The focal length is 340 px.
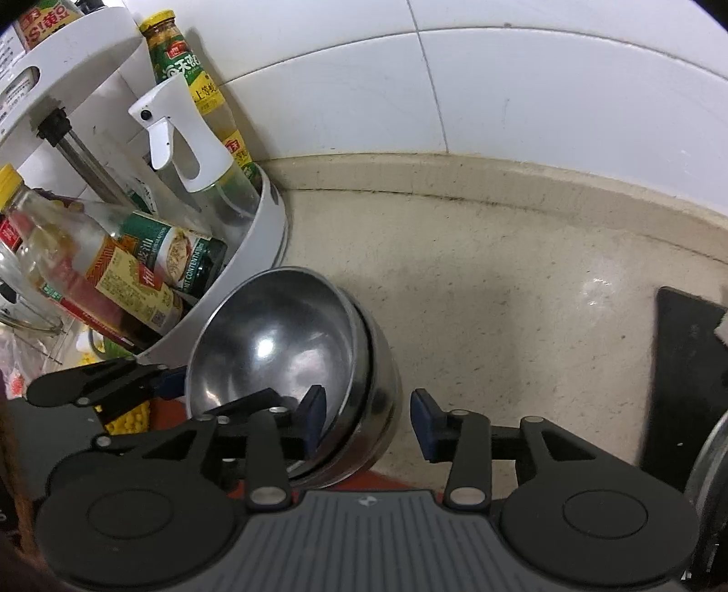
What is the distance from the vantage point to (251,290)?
16.7cm

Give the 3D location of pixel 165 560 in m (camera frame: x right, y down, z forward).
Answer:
(-0.031, 0.040, 0.033)

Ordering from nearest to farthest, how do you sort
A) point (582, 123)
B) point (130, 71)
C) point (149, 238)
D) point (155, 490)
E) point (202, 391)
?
point (155, 490)
point (202, 391)
point (582, 123)
point (149, 238)
point (130, 71)

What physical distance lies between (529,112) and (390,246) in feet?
0.56

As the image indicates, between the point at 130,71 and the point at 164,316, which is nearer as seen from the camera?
the point at 164,316

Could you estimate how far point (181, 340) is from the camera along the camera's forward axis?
0.26 meters

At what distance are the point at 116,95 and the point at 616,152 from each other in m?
0.62

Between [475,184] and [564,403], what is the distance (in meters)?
0.20

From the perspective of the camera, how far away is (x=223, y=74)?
0.980ft

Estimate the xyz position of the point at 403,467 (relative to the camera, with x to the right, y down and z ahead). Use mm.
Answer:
(25, 108, 194)

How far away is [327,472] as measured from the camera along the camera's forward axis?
5.05 inches

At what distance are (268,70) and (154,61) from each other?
0.12 m

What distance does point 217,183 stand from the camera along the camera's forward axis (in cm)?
26.7

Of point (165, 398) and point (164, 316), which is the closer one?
point (165, 398)

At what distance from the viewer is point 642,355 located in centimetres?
17.8

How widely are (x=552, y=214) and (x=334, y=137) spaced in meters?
0.23

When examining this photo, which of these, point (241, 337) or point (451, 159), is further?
point (451, 159)

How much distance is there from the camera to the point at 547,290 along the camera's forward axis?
232 millimetres

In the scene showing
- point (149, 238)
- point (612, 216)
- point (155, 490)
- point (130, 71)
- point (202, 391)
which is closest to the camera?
point (155, 490)

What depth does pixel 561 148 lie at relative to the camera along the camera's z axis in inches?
8.90

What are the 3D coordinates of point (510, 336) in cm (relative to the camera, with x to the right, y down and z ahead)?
(10.3, 2.8, 22.2)

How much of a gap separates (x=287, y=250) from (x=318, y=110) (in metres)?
0.15

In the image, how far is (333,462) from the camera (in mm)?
127
